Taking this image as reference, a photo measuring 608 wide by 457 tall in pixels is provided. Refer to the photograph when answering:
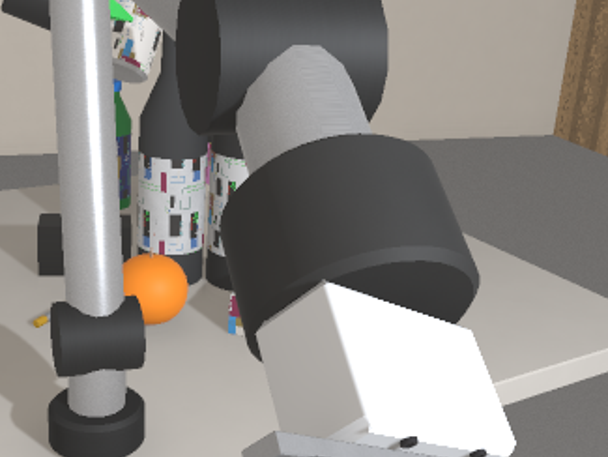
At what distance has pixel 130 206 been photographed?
130.6 centimetres

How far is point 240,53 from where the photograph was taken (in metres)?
0.317

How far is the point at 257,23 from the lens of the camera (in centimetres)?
31.9

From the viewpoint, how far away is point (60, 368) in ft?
2.271

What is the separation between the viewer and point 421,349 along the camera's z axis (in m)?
0.273

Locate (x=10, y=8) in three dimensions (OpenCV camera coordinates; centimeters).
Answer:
(-34.3, -25.7, 108.2)

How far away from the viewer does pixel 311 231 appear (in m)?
0.267

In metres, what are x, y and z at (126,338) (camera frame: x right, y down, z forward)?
(-0.135, 0.083, 0.701)

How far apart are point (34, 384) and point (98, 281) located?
0.608 feet

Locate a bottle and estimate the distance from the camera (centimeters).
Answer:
(171, 175), 100.8 centimeters

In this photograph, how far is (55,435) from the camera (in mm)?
720

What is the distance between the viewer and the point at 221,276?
1055 mm
